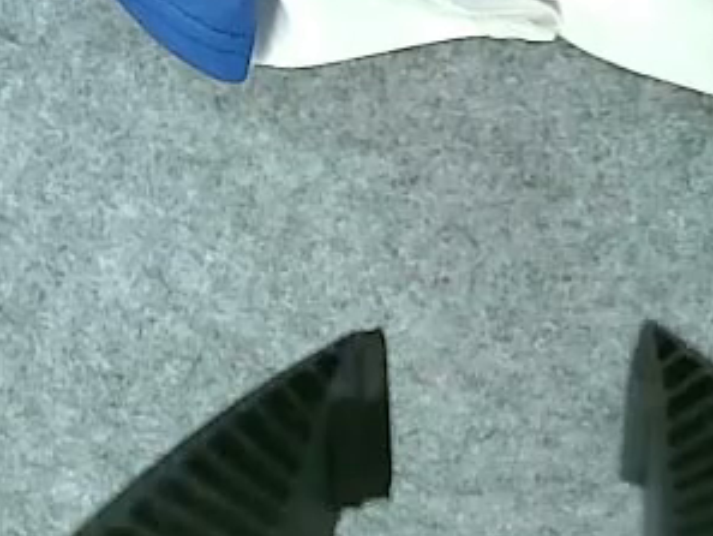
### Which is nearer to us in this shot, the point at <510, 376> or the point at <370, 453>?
the point at <370, 453>

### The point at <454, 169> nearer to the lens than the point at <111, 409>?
yep

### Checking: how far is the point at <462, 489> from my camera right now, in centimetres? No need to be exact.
around 27 cm

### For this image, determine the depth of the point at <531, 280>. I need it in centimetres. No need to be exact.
around 25 cm

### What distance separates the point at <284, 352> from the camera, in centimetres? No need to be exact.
around 27 cm

